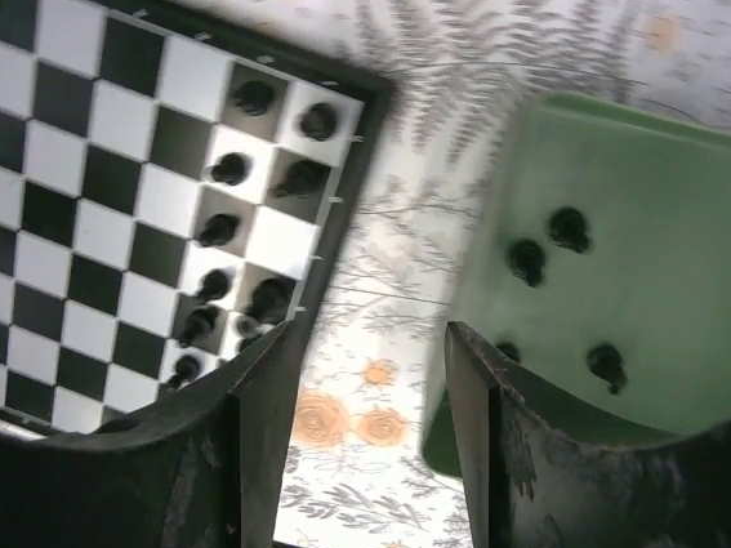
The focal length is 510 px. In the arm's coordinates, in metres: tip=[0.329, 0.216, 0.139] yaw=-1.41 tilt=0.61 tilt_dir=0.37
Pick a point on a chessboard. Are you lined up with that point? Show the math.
Chessboard: at (165, 161)
Going straight down, the gripper lands at: (408, 242)
Gap right in the picture ≈ -0.121 m
Gap up in the picture ≈ 0.045 m
Picture right, in the arm's axes = (cos(yaw), sin(yaw)) = (cos(-1.41), sin(-1.41)) = (0.160, -0.987)
Picture up, in the arm's axes = (-sin(yaw), cos(yaw)) = (0.987, 0.160)
Move = gap right × picture right + gap up × picture up = -0.121 × (0.160, -0.987) + 0.045 × (0.987, 0.160) = (0.025, 0.127) m
Target = tip + move = (0.329, 0.216) + (0.025, 0.127) = (0.354, 0.343) m
Length of the move = √(0.025² + 0.127²) = 0.129 m
Lined up (within 0.02 m)? 0.129 ≥ 0.02, so no
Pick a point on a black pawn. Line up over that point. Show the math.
Black pawn: at (320, 120)
Going straight down, the gripper lands at: (408, 242)
Gap right in the picture ≈ -0.038 m
Gap up in the picture ≈ 0.064 m
Picture right, in the arm's axes = (cos(yaw), sin(yaw)) = (cos(-1.41), sin(-1.41)) = (0.160, -0.987)
Picture up, in the arm's axes = (-sin(yaw), cos(yaw)) = (0.987, 0.160)
Move = gap right × picture right + gap up × picture up = -0.038 × (0.160, -0.987) + 0.064 × (0.987, 0.160) = (0.057, 0.048) m
Target = tip + move = (0.329, 0.216) + (0.057, 0.048) = (0.386, 0.264) m
Length of the move = √(0.057² + 0.048²) = 0.075 m
Lined up before the move (within 0.02 m)? 0.075 ≥ 0.02, so no
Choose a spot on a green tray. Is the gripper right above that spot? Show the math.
Green tray: at (677, 281)
Going straight down, the gripper lands at: (408, 242)
Gap right in the picture ≈ 0.141 m
Gap up in the picture ≈ -0.018 m
Picture right, in the arm's axes = (cos(yaw), sin(yaw)) = (cos(-1.41), sin(-1.41)) = (0.160, -0.987)
Picture up, in the arm's axes = (-sin(yaw), cos(yaw)) = (0.987, 0.160)
Move = gap right × picture right + gap up × picture up = 0.141 × (0.160, -0.987) + (-0.018) × (0.987, 0.160) = (0.005, -0.142) m
Target = tip + move = (0.329, 0.216) + (0.005, -0.142) = (0.334, 0.074) m
Length of the move = √(0.005² + (-0.142)²) = 0.142 m
Lined up (within 0.02 m)? 0.142 ≥ 0.02, so no
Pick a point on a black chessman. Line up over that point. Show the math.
Black chessman: at (219, 230)
Going straight down, the gripper lands at: (408, 242)
Gap right in the picture ≈ -0.092 m
Gap up in the picture ≈ 0.011 m
Picture right, in the arm's axes = (cos(yaw), sin(yaw)) = (cos(-1.41), sin(-1.41)) = (0.160, -0.987)
Picture up, in the arm's axes = (-sin(yaw), cos(yaw)) = (0.987, 0.160)
Move = gap right × picture right + gap up × picture up = -0.092 × (0.160, -0.987) + 0.011 × (0.987, 0.160) = (-0.004, 0.093) m
Target = tip + move = (0.329, 0.216) + (-0.004, 0.093) = (0.325, 0.309) m
Length of the move = √((-0.004)² + 0.093²) = 0.093 m
Lined up before the move (within 0.02 m)? 0.093 ≥ 0.02, so no
